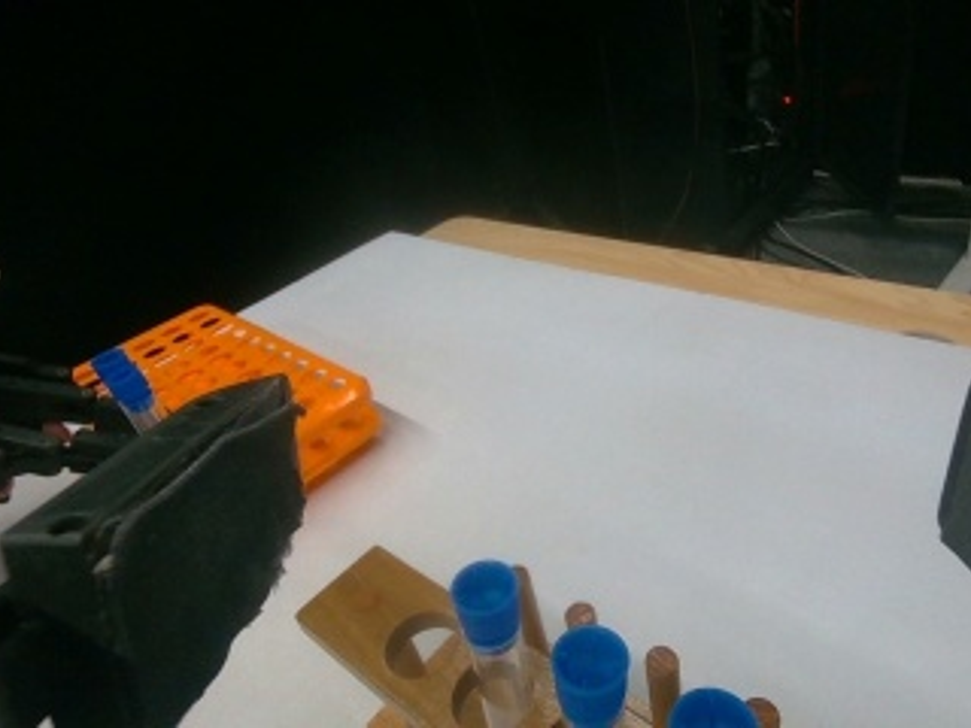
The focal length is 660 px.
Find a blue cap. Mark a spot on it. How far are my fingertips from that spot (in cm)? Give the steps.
Where the fingertips would meet: at (603, 401), depth ≈ 11.2 cm
Blue cap: at (590, 650), depth ≈ 14.1 cm
Forward = object depth − fingertip depth = 14.1 − 11.2 = 2.9 cm
Right of the fingertips ≈ -0.1 cm
Down from the fingertips ≈ 5.5 cm
Straight-line distance = √(forward² + right² + down²) = √(2.9² + (-0.1)² + 5.5²) = 6.2 cm
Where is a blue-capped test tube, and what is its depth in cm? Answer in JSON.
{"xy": [487, 586], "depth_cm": 16.4}
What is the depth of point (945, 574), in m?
0.274
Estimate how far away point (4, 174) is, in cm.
88.2
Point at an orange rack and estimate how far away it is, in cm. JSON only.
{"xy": [201, 353], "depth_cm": 48.1}
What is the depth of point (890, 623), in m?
0.262
